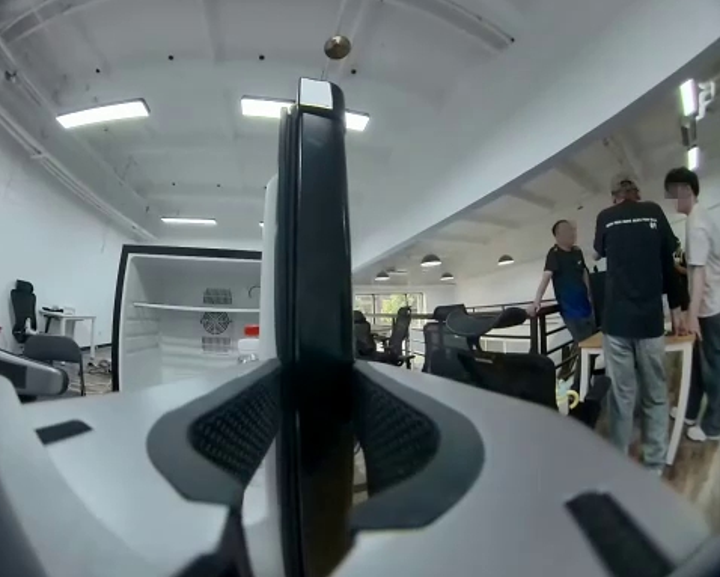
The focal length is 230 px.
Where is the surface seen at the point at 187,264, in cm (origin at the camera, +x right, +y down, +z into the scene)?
(-41.2, -4.7, 45.1)

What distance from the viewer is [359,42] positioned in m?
1.563

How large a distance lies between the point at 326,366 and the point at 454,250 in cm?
664.6

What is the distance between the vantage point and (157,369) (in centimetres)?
50.4

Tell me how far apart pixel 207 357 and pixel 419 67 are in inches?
127.93

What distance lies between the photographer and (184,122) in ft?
7.039

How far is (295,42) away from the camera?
1466 millimetres

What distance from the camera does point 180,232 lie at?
437.4cm

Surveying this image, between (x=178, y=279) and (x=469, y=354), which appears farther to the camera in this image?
(x=469, y=354)

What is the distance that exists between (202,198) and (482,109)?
5467 millimetres

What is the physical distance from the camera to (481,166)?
7.080ft

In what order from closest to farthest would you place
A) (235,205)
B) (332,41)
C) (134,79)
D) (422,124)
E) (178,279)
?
1. (178,279)
2. (332,41)
3. (134,79)
4. (422,124)
5. (235,205)

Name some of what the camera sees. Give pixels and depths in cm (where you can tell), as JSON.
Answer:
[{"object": "fridge cabinet", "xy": [180, 311]}, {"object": "fridge door", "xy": [315, 243], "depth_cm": 9.8}]

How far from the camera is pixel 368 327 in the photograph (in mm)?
3141

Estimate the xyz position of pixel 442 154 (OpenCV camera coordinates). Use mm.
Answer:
(1149, -1720, 2682)

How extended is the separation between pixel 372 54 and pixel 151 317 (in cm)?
298.2

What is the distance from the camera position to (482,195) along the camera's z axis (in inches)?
87.55

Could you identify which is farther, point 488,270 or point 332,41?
point 488,270
